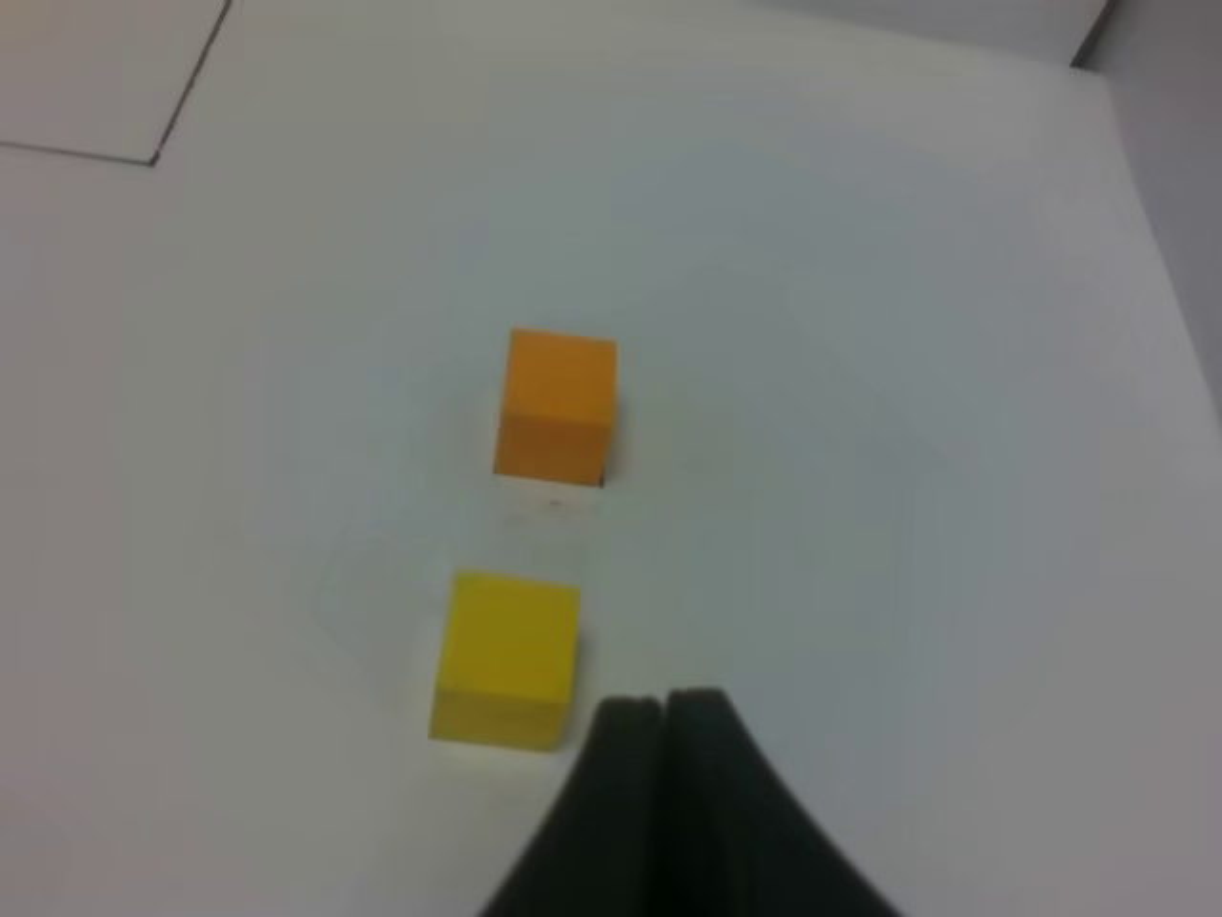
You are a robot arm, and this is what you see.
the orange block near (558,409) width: 41 mm
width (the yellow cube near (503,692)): 41 mm
